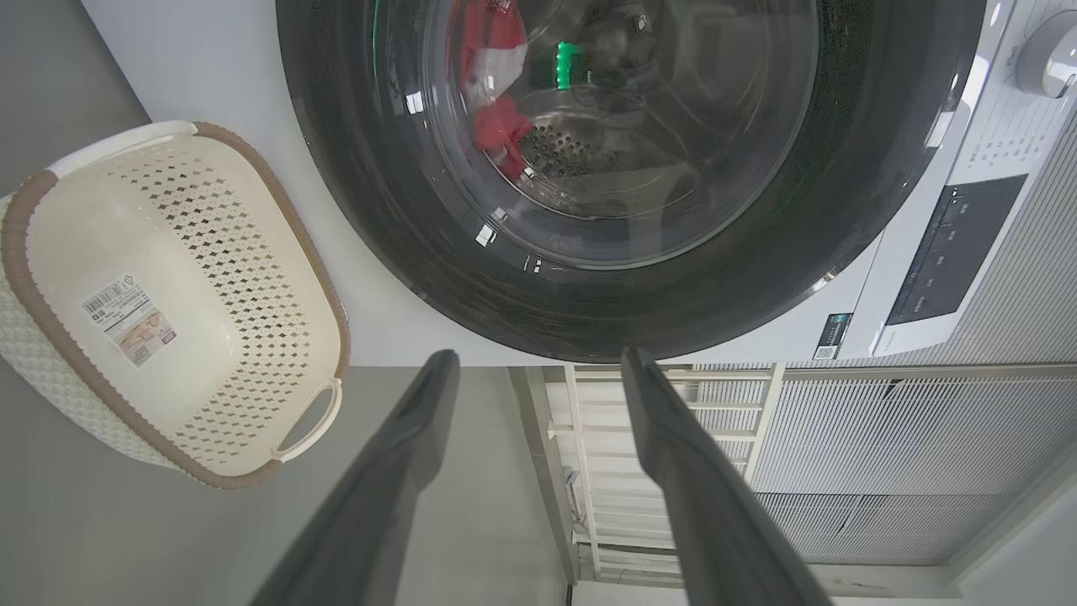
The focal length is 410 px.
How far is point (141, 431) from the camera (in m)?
0.291
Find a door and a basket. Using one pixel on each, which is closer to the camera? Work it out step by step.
Door: at (405, 210), depth ≈ 37.5 cm
Basket: at (252, 278), depth ≈ 48.0 cm
Depths: 37.5 < 48.0
Closer: door
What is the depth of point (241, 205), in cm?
42.5
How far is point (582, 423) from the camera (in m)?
2.079
